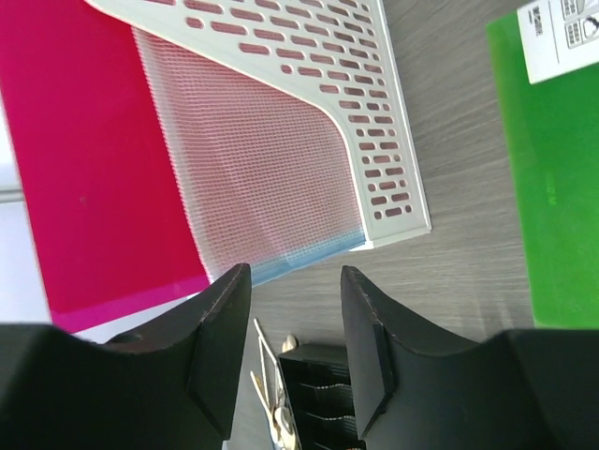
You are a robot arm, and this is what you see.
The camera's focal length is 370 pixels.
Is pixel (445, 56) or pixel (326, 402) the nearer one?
Pixel (445, 56).
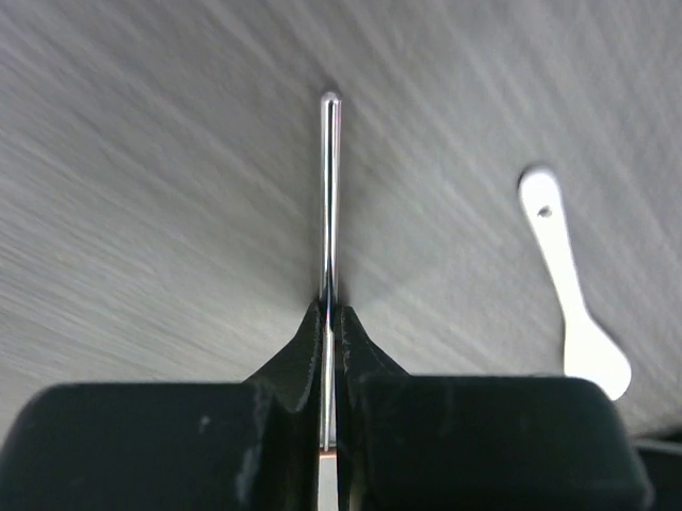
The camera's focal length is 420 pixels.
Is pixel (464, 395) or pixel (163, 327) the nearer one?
Pixel (464, 395).
